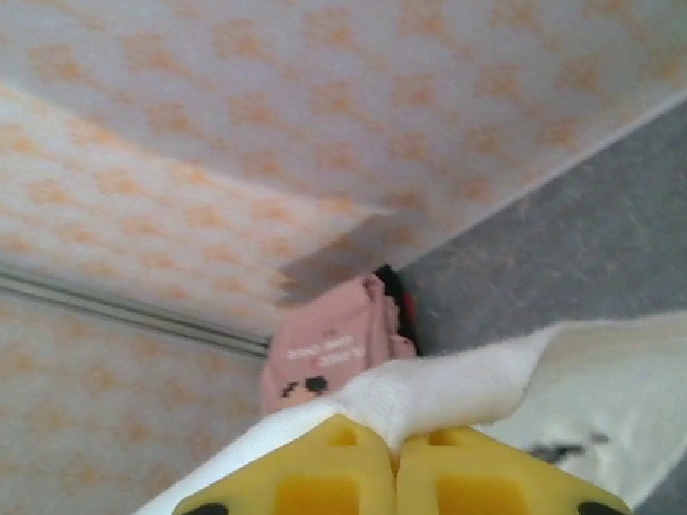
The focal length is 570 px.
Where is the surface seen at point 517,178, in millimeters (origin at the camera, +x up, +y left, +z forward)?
(106, -234, 746)

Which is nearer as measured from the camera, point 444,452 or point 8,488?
point 444,452

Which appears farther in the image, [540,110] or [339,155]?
[339,155]

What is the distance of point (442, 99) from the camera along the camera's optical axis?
640mm

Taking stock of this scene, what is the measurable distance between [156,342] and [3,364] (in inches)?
9.14

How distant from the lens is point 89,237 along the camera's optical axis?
33.52 inches

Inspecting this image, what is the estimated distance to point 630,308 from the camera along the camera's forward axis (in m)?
0.577

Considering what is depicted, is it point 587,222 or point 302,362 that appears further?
point 302,362

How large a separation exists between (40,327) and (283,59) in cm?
60.5

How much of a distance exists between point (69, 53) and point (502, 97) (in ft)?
1.513

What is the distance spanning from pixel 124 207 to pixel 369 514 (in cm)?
79.7

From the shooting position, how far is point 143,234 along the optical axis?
849 millimetres

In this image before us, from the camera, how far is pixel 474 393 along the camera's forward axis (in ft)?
0.293

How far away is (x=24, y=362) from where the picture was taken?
0.888 metres

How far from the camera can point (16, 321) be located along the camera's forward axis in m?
0.904

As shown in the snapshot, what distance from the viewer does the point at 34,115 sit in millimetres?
653

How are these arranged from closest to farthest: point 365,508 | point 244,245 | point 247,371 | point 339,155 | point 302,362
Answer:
point 365,508
point 339,155
point 302,362
point 244,245
point 247,371

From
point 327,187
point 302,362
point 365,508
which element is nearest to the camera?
point 365,508

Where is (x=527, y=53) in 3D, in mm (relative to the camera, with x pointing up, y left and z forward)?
(220, -198, 586)

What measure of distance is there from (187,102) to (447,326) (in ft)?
1.418

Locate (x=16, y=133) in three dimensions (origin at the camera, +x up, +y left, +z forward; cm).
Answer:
(14.3, 37.1, 67.6)

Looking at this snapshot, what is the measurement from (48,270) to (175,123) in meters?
0.404

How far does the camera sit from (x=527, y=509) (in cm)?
6.6
